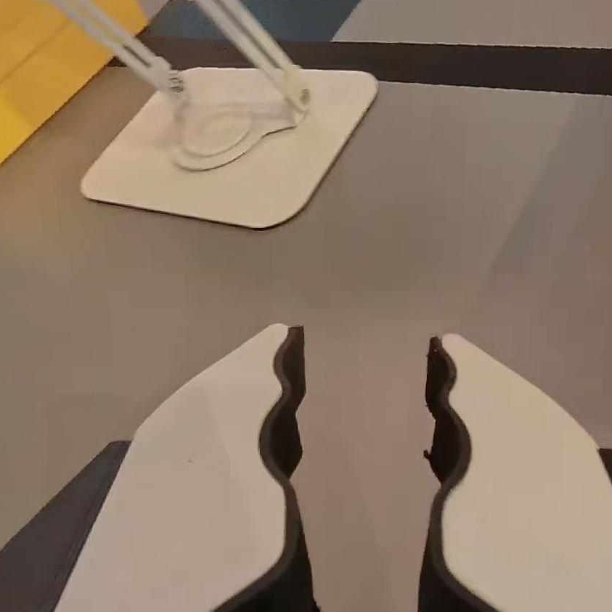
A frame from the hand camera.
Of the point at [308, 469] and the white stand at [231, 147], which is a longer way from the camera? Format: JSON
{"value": "white stand at [231, 147]"}

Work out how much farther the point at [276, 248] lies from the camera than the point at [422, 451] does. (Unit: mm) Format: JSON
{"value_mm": 132}

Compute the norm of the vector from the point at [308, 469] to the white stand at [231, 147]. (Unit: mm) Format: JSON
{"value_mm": 281}

